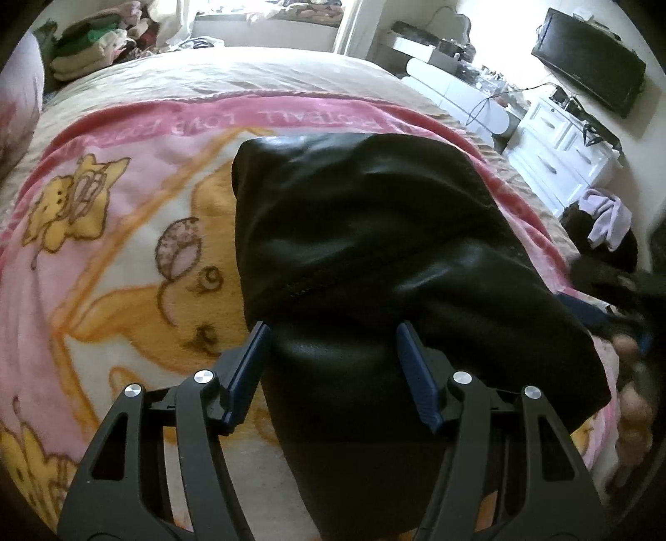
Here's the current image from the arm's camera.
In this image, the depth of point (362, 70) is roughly 0.883 meters.
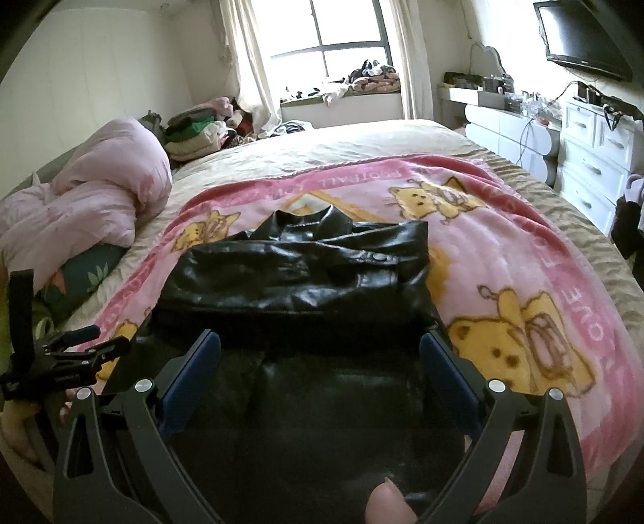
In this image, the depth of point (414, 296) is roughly 0.270 meters.
